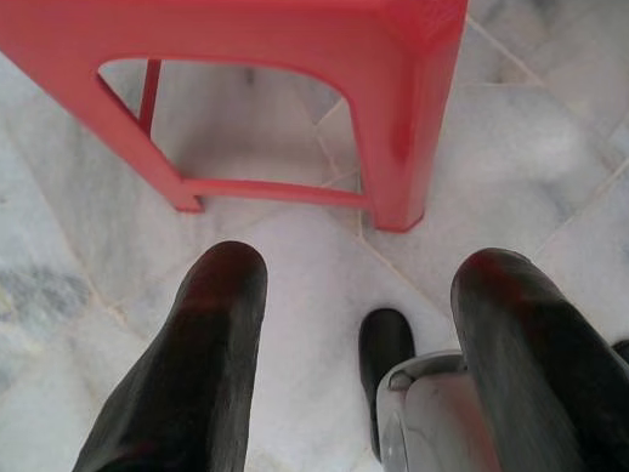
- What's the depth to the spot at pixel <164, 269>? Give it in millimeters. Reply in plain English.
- The spot at pixel <164, 269> is at a depth of 664 millimeters.
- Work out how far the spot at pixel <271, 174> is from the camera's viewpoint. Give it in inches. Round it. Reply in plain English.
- The spot at pixel <271, 174> is at a depth of 26 inches.
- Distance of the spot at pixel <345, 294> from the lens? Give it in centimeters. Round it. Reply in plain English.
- Looking through the camera, the spot at pixel <345, 294> is about 64 centimeters away.
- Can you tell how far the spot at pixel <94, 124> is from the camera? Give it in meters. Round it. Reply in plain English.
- The spot at pixel <94, 124> is at a depth of 0.40 meters.
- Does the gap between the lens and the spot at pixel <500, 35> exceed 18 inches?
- yes
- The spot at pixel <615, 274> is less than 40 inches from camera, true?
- yes
